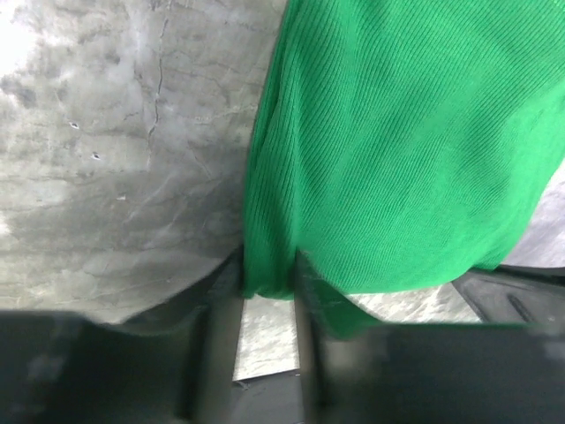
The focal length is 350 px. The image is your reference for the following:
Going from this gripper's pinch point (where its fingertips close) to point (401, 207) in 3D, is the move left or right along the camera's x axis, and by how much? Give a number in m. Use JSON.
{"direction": "right", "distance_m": 0.061}

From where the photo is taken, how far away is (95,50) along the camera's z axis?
0.09m

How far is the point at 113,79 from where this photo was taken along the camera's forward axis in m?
0.09

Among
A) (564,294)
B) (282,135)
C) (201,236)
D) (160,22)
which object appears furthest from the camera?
(564,294)

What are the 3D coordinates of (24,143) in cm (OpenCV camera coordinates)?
(-7.0, -1.9, 9.3)

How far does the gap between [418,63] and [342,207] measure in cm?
6.0

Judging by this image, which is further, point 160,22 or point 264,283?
point 264,283

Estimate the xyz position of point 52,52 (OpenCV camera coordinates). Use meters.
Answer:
(-0.057, -0.040, 0.085)

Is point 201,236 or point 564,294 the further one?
point 564,294

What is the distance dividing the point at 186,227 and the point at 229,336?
4.7 cm

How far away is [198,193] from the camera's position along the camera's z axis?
0.12 meters

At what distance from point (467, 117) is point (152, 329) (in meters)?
0.14

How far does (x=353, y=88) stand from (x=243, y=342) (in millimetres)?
141

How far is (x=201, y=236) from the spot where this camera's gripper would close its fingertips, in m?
0.03

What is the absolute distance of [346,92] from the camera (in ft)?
0.38

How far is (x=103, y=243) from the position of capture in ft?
0.39

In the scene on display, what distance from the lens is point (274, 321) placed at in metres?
0.19

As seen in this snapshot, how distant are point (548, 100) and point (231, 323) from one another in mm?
163

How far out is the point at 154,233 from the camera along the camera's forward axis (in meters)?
0.13

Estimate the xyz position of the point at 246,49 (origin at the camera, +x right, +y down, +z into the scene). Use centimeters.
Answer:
(-1.1, -5.0, 10.5)

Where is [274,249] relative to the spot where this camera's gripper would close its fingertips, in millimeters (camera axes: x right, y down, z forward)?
(3, -4, -13)

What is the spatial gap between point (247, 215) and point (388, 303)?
0.15 meters

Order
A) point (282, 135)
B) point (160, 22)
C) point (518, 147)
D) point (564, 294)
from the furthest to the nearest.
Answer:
point (564, 294)
point (518, 147)
point (282, 135)
point (160, 22)

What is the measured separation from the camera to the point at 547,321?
209 millimetres

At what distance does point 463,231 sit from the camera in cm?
18.4

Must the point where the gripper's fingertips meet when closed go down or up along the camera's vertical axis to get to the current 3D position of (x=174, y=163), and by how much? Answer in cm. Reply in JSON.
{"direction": "up", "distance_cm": 3.4}
